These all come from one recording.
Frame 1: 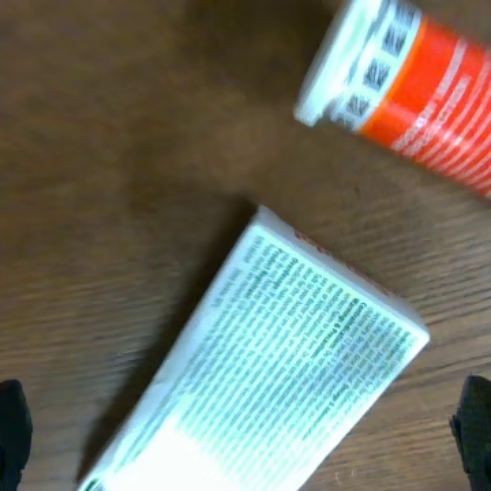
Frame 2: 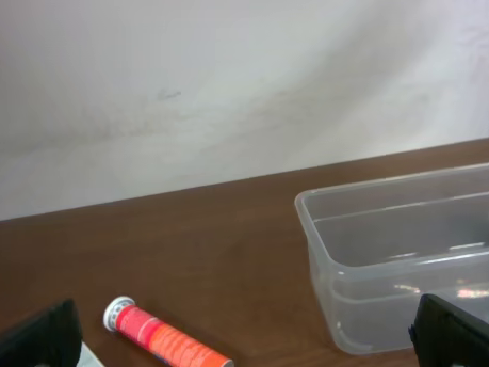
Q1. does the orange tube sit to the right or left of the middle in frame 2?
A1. left

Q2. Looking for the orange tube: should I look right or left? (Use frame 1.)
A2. right

